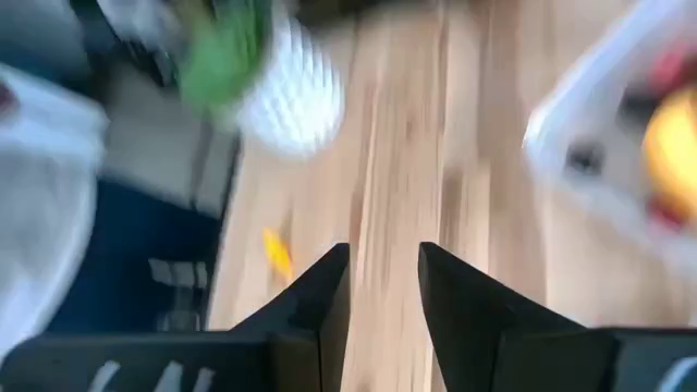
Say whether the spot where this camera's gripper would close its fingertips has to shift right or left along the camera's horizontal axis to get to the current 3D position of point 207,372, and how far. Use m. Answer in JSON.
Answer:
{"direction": "left", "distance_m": 0.026}

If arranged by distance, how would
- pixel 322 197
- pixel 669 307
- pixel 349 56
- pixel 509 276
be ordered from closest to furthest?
pixel 669 307 < pixel 509 276 < pixel 322 197 < pixel 349 56

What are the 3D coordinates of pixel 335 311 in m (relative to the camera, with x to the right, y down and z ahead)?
(-0.004, 0.024, 0.074)

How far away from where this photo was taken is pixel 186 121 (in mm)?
2489

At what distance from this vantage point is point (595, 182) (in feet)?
0.851

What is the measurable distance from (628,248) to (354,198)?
246 mm

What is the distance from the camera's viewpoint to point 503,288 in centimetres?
7.2

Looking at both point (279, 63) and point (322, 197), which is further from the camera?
point (322, 197)

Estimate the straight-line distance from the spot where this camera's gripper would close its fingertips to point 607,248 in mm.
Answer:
226

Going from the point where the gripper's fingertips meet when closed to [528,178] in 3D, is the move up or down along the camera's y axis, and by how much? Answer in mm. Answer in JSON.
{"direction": "up", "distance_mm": 34}

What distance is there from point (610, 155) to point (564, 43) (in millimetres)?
120

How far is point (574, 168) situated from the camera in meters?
0.270

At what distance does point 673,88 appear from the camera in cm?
24.2

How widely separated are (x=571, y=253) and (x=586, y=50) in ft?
0.576

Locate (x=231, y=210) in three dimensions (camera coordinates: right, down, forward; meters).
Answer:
(-0.179, 0.020, 0.511)

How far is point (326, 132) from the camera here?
415mm

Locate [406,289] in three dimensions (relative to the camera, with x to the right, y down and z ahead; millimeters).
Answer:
(48, 87, 330)

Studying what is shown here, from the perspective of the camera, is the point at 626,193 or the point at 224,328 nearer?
the point at 626,193

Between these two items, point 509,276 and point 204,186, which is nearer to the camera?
point 509,276

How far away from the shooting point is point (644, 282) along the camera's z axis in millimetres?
236

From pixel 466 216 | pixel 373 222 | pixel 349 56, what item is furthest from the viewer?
pixel 349 56

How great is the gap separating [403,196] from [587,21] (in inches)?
8.85

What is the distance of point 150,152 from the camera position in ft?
7.564

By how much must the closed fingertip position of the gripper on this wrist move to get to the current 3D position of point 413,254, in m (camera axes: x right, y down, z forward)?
(0.045, 0.036, 0.227)

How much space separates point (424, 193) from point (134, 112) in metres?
2.949

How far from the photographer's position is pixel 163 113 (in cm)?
261.3

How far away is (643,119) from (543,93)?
81 millimetres
